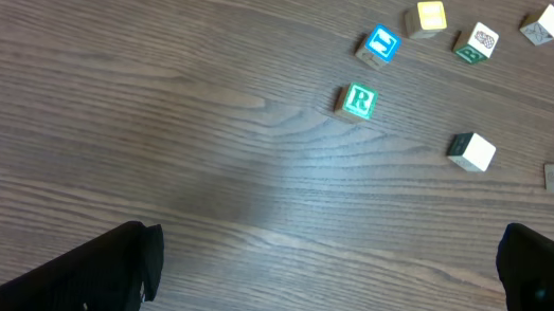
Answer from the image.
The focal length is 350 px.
**Question:** If you trim the photo inward from its right edge, which gets cut off first, the wooden cube at pixel column 470, row 151 or the green-edged cube at pixel column 358, row 97?
(A) the wooden cube (B) the green-edged cube
**Answer:** A

**Question:** Relative to the blue-lettered cube at pixel column 376, row 51, is the camera's pointing error a rightward one?
(A) no (B) yes
**Answer:** A

**Question:** If the gripper shifted slightly right, as seen from its camera, would its distance to the yellow cube at pixel column 426, row 16 become smaller or larger?
(A) larger (B) smaller
**Answer:** B

**Question:** After spinning the image half a turn, is the yellow cube at pixel column 426, row 16 on the left-hand side?
(A) no (B) yes
**Answer:** B

**Question:** Is it accurate to tell a viewer of this photo that the green-edged cube at pixel column 358, row 97 sits on the right side of the wooden cube at pixel column 470, row 151?
(A) no (B) yes
**Answer:** A

